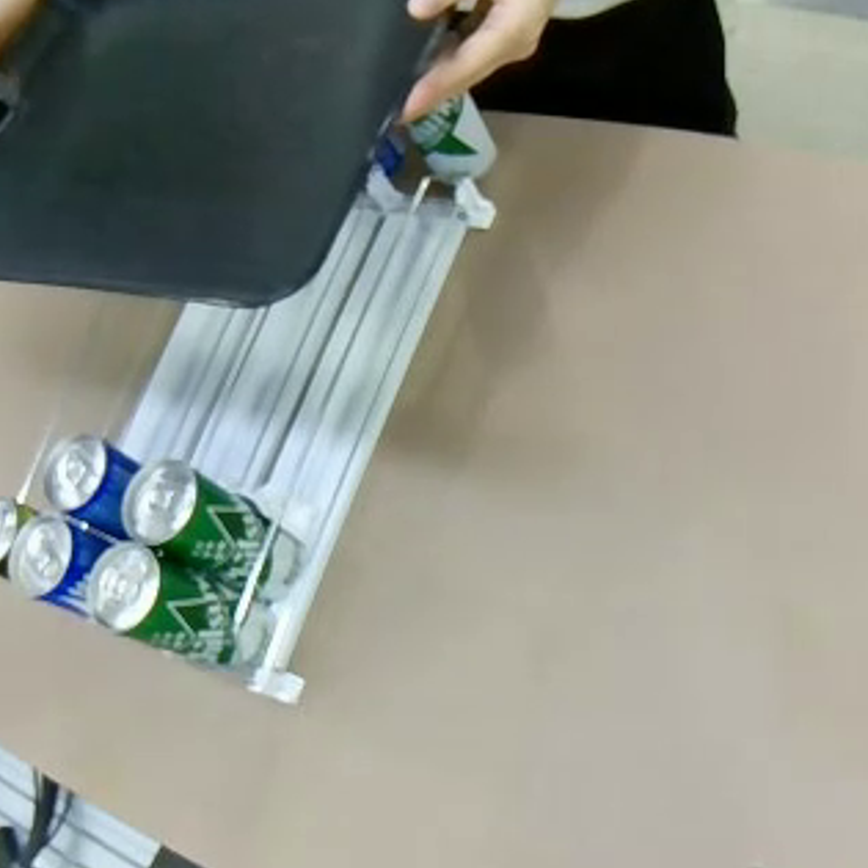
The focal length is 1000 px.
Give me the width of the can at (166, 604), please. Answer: 48 mm
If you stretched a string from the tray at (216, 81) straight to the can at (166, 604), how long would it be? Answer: 318 mm
